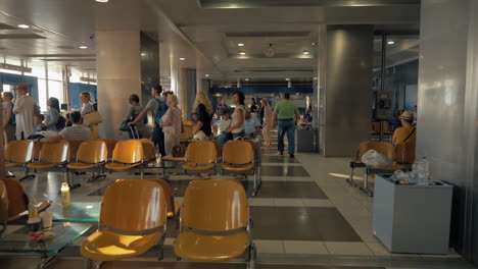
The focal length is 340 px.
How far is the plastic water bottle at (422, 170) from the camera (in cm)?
318.2
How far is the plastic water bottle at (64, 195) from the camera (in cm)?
314.1
